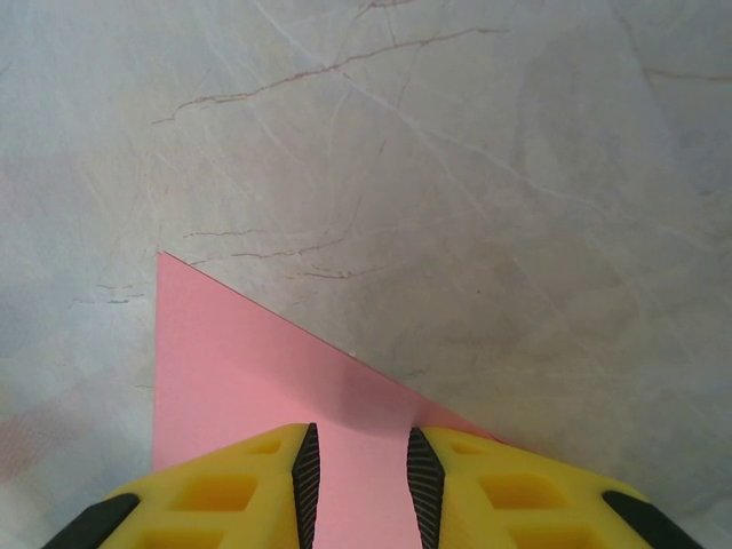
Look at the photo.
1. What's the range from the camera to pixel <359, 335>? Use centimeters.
8.9
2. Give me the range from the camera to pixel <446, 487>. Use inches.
2.6
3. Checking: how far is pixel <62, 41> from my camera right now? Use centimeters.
10.1
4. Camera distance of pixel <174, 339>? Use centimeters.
11.8
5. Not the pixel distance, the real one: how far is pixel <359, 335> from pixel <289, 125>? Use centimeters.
4.2
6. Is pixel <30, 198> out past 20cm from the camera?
No
